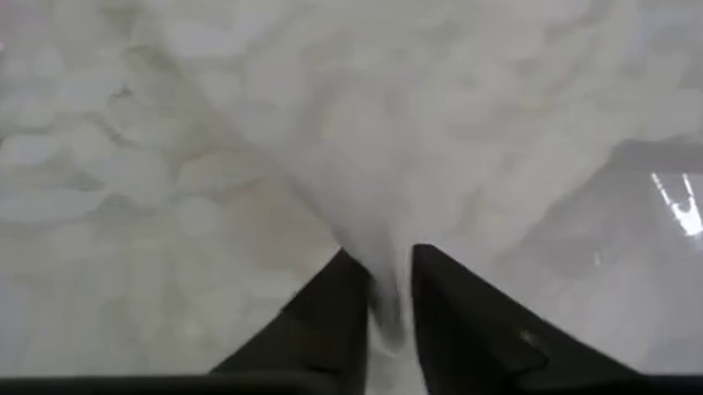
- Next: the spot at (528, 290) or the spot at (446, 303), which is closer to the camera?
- The spot at (446, 303).
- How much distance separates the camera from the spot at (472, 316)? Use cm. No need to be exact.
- 7 centimetres.
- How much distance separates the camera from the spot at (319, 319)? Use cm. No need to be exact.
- 7 centimetres.
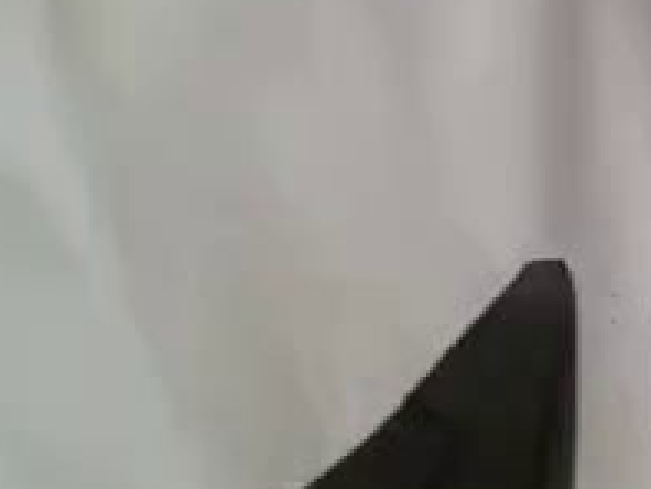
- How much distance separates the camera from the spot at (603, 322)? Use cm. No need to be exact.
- 20 centimetres.
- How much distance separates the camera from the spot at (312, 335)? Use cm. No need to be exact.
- 21 centimetres.
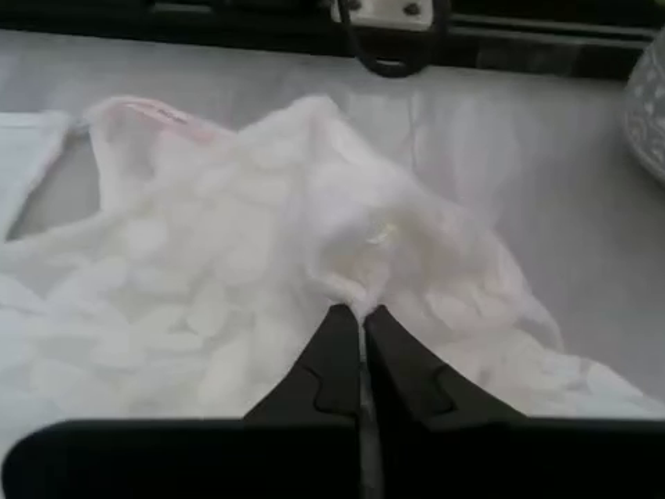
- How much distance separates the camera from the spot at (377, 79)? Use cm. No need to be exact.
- 24 centimetres.
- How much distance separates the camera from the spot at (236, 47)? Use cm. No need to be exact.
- 25 centimetres.
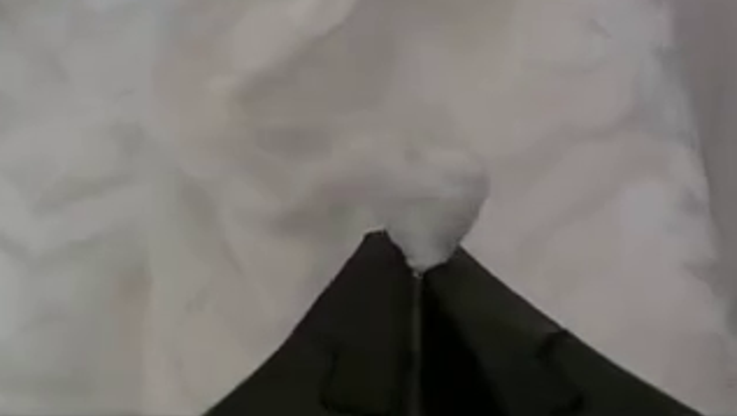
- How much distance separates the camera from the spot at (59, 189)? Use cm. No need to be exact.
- 16 centimetres.
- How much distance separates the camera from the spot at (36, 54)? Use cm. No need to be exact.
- 16 centimetres.
